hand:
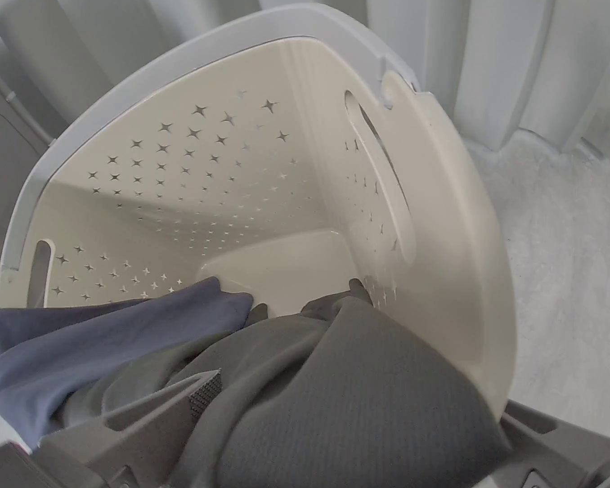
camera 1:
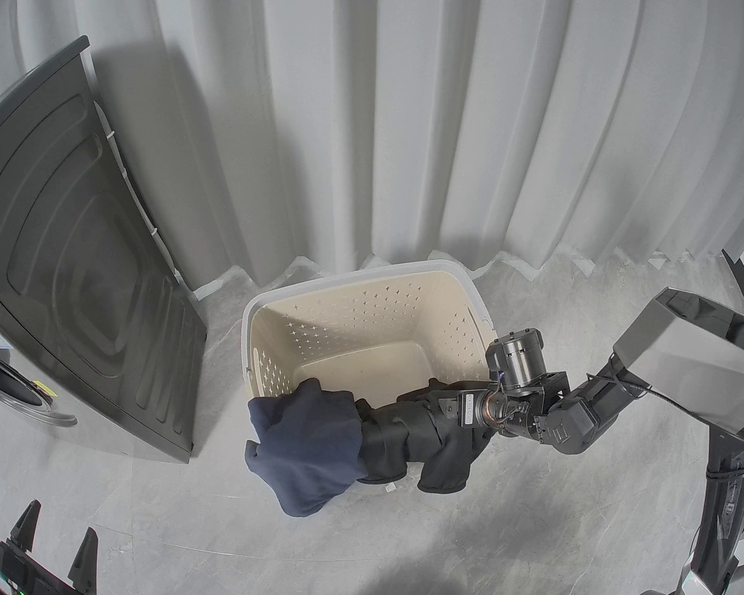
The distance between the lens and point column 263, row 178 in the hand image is 0.32 meters.
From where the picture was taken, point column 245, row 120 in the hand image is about 0.24 meters away.
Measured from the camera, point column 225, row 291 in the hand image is 0.43 meters away.
